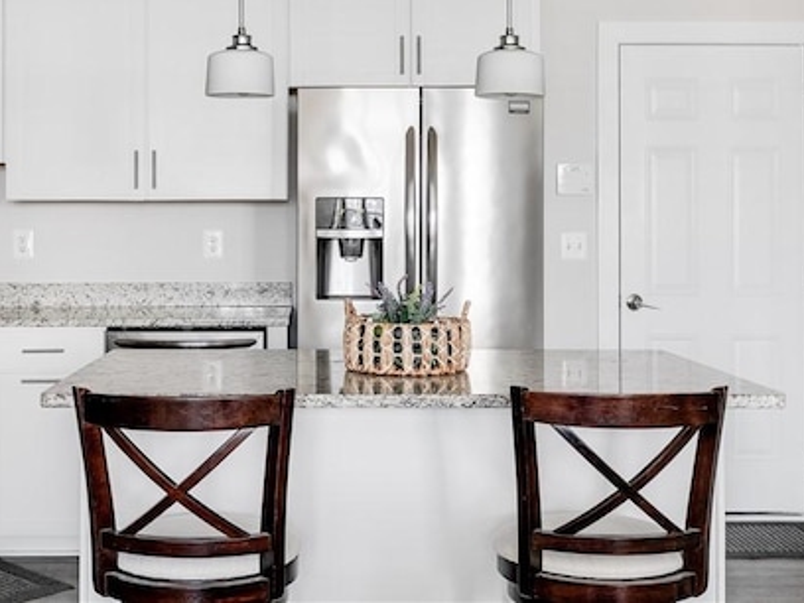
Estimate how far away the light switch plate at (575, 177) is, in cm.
455.9
